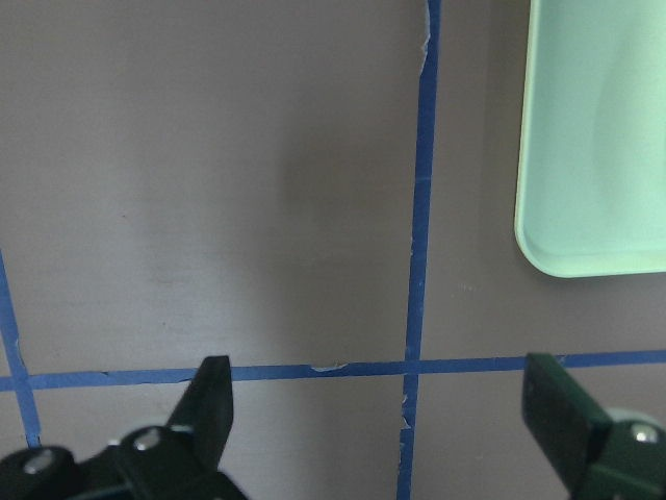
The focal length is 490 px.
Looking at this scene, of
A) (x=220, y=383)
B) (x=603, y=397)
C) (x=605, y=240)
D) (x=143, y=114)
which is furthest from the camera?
(x=603, y=397)

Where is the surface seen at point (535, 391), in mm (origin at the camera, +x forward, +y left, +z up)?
(135, -54, -40)

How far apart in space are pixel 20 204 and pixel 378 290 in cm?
20.5

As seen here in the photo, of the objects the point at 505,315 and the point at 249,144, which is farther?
the point at 505,315

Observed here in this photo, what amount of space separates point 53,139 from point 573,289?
0.31 metres

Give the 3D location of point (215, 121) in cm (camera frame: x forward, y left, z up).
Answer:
(26.0, 6.7, 6.8)

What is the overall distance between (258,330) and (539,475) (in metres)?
0.23

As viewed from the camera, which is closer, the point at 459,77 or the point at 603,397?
the point at 459,77

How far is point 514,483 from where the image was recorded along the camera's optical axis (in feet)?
1.13

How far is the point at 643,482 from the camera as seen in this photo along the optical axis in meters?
0.08

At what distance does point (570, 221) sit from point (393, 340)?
0.13 m

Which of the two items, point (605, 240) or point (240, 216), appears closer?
point (240, 216)

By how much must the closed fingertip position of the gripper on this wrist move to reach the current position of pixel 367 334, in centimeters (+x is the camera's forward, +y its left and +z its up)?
(14.3, -0.5, -1.5)

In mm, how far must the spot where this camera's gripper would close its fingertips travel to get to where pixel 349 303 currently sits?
136

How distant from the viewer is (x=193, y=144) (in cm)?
26.2

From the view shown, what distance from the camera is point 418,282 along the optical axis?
0.29 m

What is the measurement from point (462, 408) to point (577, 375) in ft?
0.26

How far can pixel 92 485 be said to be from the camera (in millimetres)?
95

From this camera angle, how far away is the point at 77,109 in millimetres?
252

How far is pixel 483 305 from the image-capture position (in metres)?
0.30

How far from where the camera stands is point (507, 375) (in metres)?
0.32

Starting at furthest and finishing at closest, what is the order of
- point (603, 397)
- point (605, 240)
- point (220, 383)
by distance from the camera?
point (603, 397) → point (605, 240) → point (220, 383)

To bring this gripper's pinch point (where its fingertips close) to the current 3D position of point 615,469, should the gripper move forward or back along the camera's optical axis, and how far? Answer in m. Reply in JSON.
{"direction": "back", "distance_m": 0.073}

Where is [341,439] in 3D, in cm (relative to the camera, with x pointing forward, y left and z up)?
(32.2, 0.0, -12.6)

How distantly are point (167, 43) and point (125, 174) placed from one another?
7.2 cm

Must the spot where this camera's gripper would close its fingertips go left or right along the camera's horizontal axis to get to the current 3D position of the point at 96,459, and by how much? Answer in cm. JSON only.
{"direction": "left", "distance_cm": 6.3}

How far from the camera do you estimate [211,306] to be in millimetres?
289
